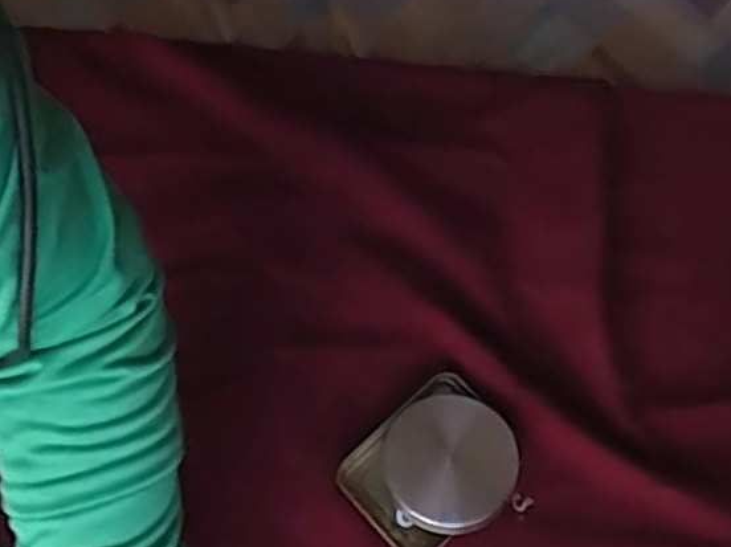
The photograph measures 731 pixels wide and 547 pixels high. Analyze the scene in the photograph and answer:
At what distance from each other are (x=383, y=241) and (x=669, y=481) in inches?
8.94

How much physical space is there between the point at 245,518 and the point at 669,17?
79.7 cm

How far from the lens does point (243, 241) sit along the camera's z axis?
55.1 centimetres

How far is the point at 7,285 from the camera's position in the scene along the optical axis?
309 millimetres

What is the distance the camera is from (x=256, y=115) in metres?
0.574

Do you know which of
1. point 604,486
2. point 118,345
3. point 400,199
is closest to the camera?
point 118,345

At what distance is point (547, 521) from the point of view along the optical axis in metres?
0.497

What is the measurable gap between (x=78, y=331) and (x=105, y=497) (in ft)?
0.257

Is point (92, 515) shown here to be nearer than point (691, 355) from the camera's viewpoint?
Yes

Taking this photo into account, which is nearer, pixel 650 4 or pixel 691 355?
pixel 691 355

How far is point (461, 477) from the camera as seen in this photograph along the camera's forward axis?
0.473 metres

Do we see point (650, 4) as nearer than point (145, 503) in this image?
No

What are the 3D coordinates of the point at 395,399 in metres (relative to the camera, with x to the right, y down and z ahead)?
(0.018, 0.077, 0.511)

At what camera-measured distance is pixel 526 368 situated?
0.515 m

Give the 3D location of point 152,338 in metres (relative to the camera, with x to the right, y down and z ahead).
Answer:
(-0.096, 0.029, 0.378)

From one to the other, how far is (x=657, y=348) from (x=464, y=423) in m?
0.148

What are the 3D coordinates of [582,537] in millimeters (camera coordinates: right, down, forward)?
(128, 155, 491)

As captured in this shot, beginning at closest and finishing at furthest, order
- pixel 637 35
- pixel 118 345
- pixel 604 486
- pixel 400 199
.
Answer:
pixel 118 345 → pixel 604 486 → pixel 400 199 → pixel 637 35

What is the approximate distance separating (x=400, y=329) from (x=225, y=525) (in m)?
0.156

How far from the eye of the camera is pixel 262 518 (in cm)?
49.5

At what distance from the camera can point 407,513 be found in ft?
1.559

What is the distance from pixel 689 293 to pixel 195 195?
1.119 feet

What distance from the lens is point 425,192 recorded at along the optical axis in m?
0.557
